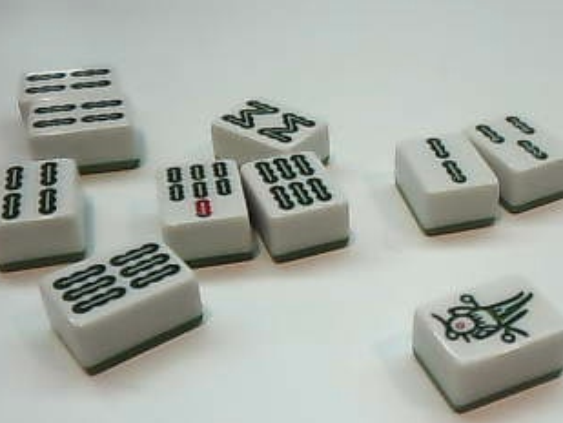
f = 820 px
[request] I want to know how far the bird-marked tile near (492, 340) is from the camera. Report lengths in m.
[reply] 0.254 m
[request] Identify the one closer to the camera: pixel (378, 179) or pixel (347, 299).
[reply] pixel (347, 299)
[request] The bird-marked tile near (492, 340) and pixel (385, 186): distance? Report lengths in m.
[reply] 0.128 m
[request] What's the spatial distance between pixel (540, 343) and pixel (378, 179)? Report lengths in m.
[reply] 0.139 m
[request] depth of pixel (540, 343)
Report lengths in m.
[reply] 0.253 m
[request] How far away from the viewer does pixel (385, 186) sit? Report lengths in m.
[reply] 0.369 m
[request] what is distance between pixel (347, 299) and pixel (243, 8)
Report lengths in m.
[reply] 0.293 m
